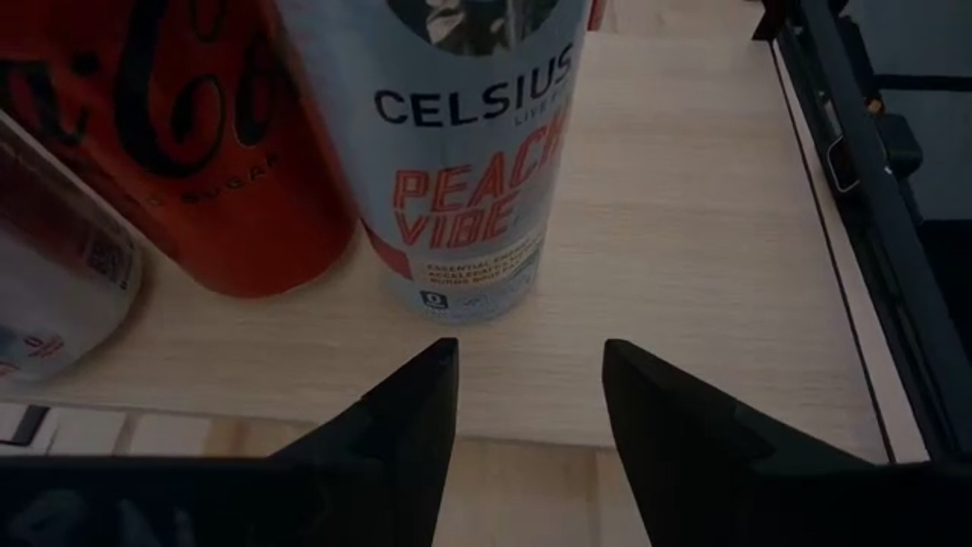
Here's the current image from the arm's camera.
1. Give the straight-line distance between the red can near x=149, y=88 and the tool tip.
9.6 cm away.
